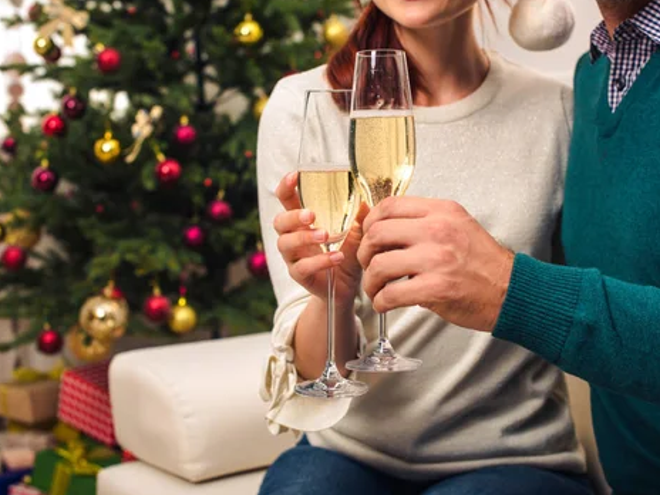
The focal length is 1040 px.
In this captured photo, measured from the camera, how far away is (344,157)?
1114 millimetres

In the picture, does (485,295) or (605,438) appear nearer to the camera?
(485,295)

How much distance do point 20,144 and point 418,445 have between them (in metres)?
1.83

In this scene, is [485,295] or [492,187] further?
[492,187]

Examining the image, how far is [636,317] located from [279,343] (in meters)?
0.54

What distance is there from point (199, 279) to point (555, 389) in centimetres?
163

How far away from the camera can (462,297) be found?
0.96m

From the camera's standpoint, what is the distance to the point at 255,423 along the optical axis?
6.24ft

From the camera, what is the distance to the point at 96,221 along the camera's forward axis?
109 inches

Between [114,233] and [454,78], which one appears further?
[114,233]

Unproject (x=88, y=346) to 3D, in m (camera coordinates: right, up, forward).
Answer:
(-0.67, -0.27, 2.88)

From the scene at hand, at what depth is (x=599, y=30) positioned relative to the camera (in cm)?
134

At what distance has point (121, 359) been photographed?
2.01 m

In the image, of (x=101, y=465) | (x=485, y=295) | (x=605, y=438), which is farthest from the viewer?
(x=101, y=465)

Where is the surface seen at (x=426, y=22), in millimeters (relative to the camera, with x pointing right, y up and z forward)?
(132, 311, 1429)

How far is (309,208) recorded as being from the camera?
3.55 feet

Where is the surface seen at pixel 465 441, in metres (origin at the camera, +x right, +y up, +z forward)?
(0.19, -0.27, 1.44)

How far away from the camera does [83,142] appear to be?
109 inches

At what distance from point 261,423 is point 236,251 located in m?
1.01

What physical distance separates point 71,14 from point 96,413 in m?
1.08

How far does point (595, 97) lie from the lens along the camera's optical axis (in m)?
1.38

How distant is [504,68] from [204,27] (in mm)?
1453

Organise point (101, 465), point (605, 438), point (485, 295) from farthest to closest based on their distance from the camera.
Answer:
point (101, 465), point (605, 438), point (485, 295)
